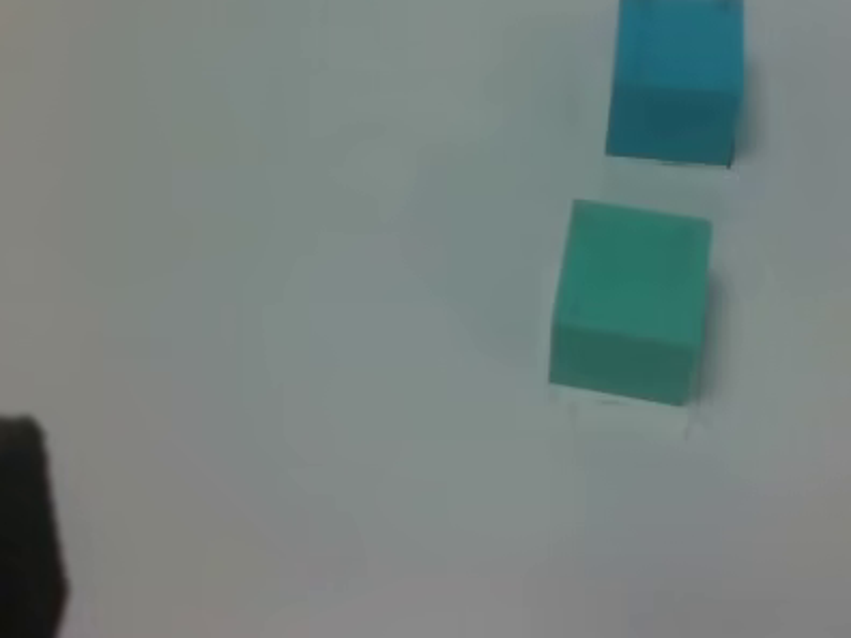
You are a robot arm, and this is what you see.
Which sideways direction, as seen in the image, moves the gripper toward the teal-green cube at (635, 269)? Return JSON. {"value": "right"}
For reaching the teal-green cube at (635, 269), does the blue block at (678, 50) go up or down in the picture? Return JSON. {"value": "down"}
To be horizontally centred in the wrist-camera photo, does the blue block at (678, 50) need to move right or left? Return JSON. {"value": "left"}
Would moving the gripper ahead by 14 in carry its fingertips past the teal-green cube at (635, 269)? Return JSON. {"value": true}
